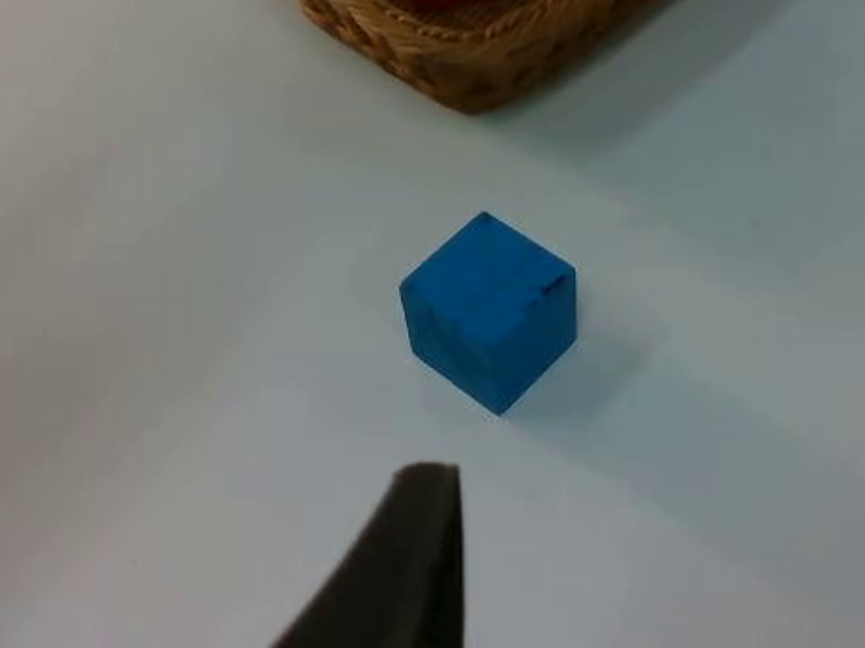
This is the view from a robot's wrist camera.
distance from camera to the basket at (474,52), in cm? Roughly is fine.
Around 49 centimetres.
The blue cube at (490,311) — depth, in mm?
Around 420 millimetres.
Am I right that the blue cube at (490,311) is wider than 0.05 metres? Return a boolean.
True
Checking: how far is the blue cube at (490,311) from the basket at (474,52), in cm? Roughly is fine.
Around 13 centimetres.
